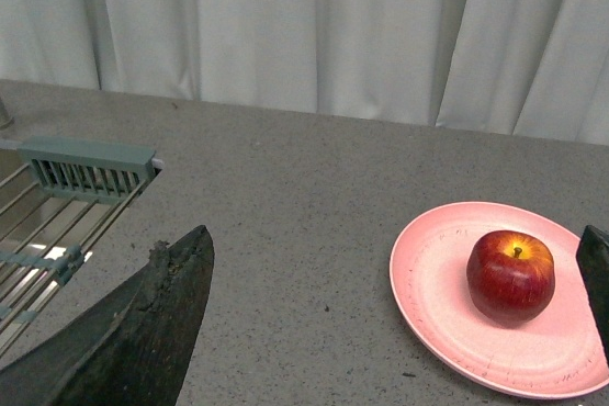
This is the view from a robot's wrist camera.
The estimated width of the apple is 0.072 m.
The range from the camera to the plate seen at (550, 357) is 0.380 m.
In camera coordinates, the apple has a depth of 0.367 m.
